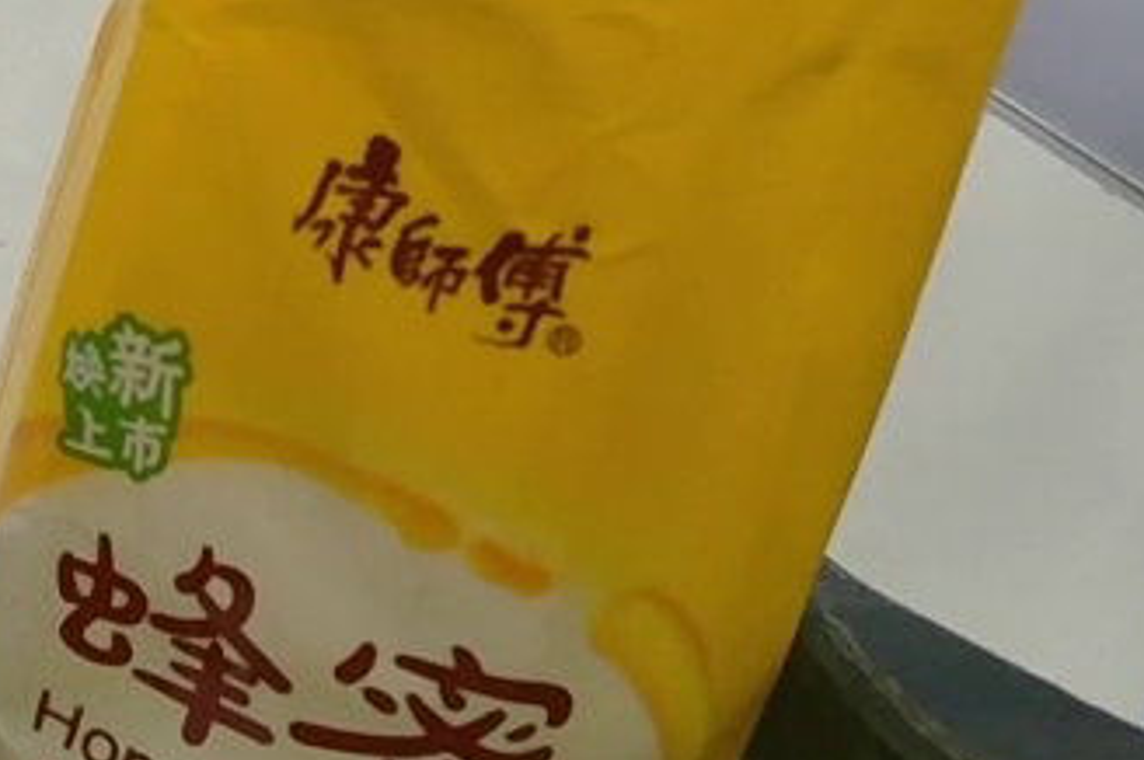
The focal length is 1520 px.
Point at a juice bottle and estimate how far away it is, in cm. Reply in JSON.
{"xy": [531, 102], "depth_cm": 8.1}
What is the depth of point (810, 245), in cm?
8.7
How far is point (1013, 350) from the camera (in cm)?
63.9
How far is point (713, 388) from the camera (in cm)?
8.8
